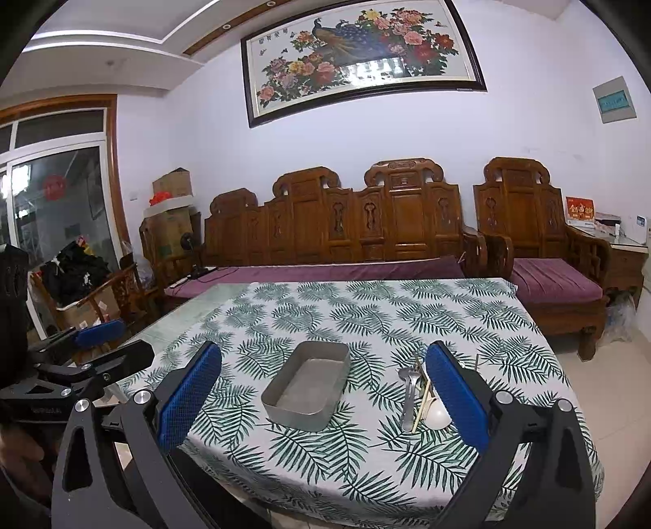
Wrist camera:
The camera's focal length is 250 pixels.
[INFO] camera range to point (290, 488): 29 centimeters
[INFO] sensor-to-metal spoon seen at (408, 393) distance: 42 centimeters
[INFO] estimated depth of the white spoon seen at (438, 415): 34 centimeters
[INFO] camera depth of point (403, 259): 153 centimeters
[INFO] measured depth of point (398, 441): 33 centimeters
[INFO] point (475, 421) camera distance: 7 centimeters
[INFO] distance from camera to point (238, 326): 79 centimeters
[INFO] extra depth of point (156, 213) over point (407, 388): 142 centimeters
